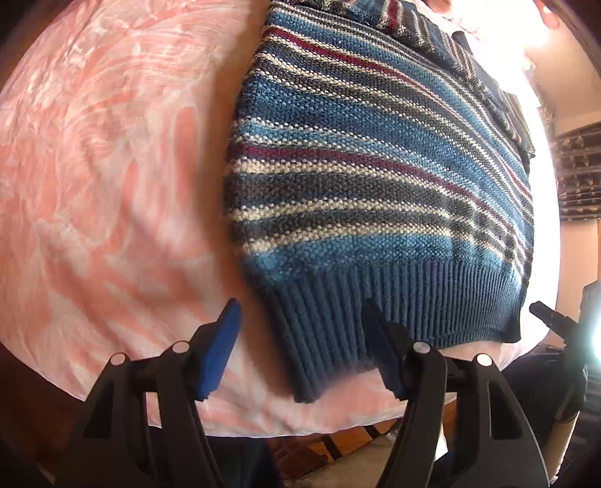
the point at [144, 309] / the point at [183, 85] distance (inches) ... 6.2
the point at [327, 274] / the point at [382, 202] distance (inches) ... 2.6
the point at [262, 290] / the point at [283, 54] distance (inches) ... 6.7
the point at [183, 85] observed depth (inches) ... 4.7
